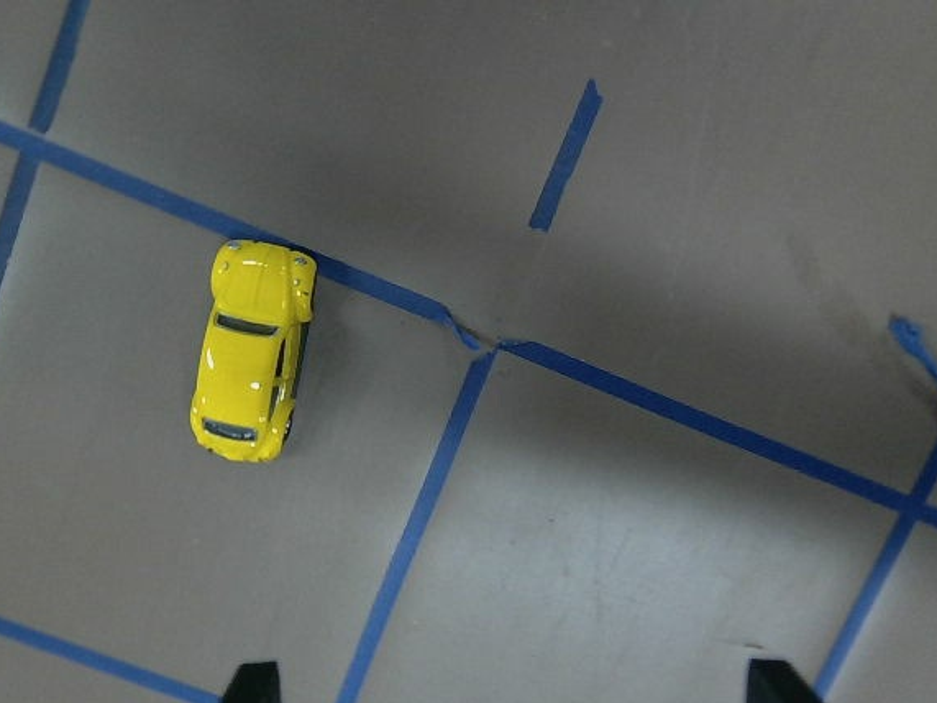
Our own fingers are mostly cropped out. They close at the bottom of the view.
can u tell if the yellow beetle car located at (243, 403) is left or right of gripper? Left.
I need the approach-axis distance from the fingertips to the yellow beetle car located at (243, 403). Approximately 19.7 cm.
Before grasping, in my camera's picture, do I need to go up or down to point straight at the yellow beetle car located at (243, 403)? Up.
